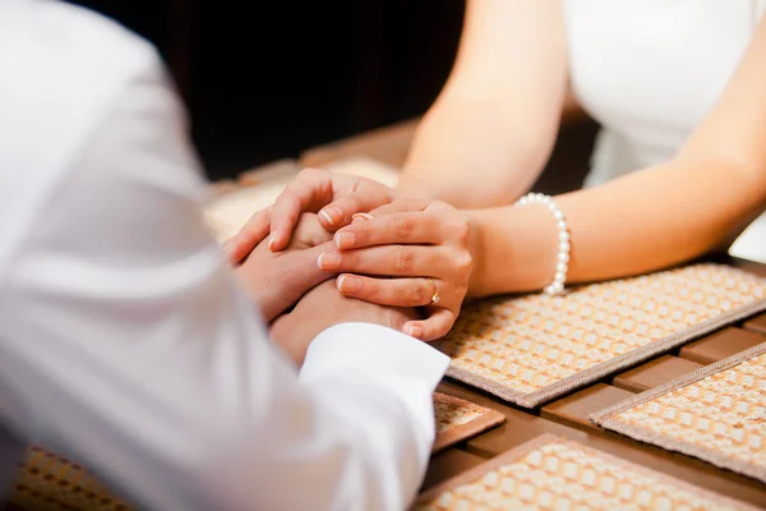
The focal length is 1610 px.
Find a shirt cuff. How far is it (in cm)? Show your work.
Pixel: (373, 354)
Edges: (309, 348), (448, 360)
Size in the image = sqrt((448 - 309)^2 + (360 - 348)^2) = 140 px
True size: about 7.7 cm
Distance from the camera = focal length * true size / size in the image = 1610 * 7.7 / 140 = 88.5 cm
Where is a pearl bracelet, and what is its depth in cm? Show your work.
Pixel: (561, 240)
Edges: (543, 194), (563, 290)
Size in the image = sqrt((563 - 543)^2 + (290 - 194)^2) = 98 px
True size: about 6.6 cm
Distance from the camera = focal length * true size / size in the image = 1610 * 6.6 / 98 = 108.4 cm
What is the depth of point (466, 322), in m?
1.043
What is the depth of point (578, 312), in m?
1.061
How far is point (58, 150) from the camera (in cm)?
68.9
